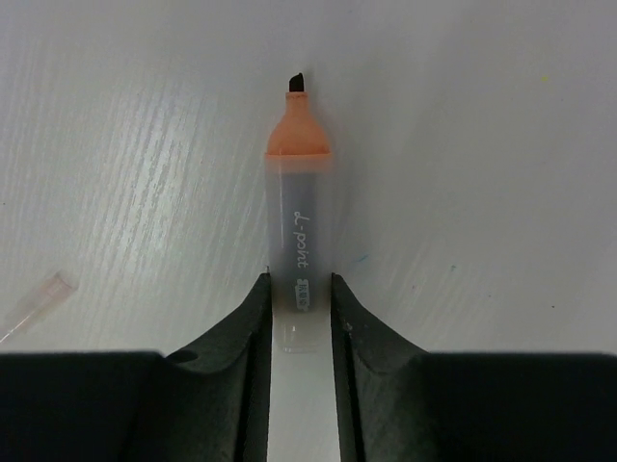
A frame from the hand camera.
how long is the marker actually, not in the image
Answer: 10.3 cm.
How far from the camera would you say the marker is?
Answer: 12.7 cm.
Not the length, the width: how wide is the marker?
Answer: 2.3 cm.
